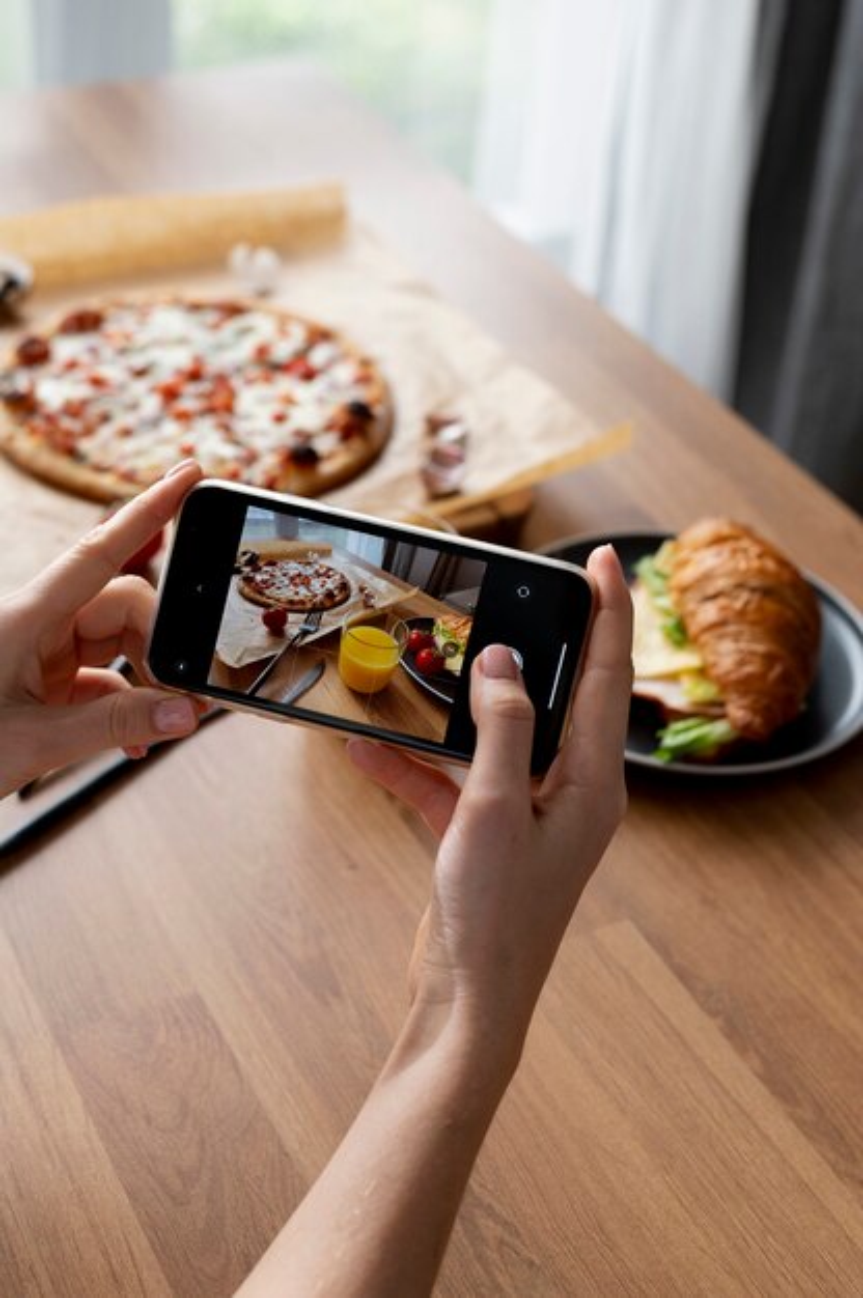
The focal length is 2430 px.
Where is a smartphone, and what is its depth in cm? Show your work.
Position in the image: (359, 618)
Edges: (160, 585), (579, 656)
Span in pixels = √((579 − 160)² + (656 − 585)²) = 425 px
Real span ≈ 15.3 cm
Distance = focal length × real span ÷ span in pixels = 2430 × 15.3 ÷ 425 = 87.5 cm
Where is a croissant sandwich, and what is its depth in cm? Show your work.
Position in the image: (722, 637)
Edges: (714, 755), (722, 519)
Span in pixels = √((722 − 714)² + (755 − 519)²) = 236 px
Real span ≈ 10.3 cm
Distance = focal length × real span ÷ span in pixels = 2430 × 10.3 ÷ 236 = 106.1 cm
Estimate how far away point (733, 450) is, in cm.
125.3
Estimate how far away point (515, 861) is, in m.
0.798
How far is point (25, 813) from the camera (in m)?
0.988
